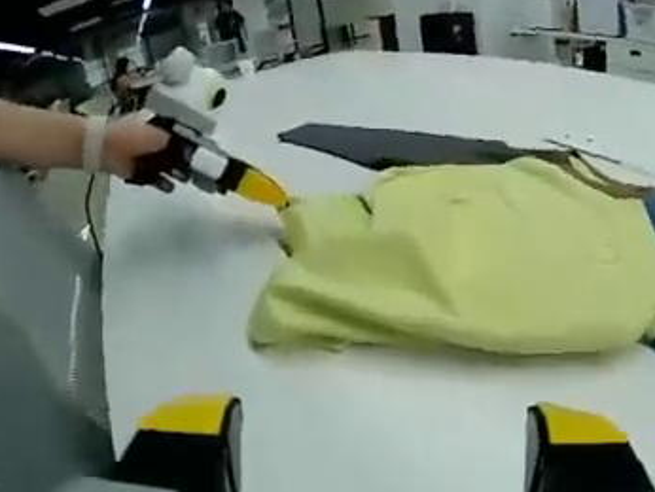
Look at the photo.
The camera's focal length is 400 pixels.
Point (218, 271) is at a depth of 0.35 metres.
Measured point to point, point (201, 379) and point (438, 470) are 0.16 metres apart.
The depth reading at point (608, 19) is 1.60 metres.
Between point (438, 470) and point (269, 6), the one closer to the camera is point (438, 470).
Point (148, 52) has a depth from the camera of 5.03 metres.
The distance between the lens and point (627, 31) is 1.54 metres.
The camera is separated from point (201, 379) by 0.25 metres.
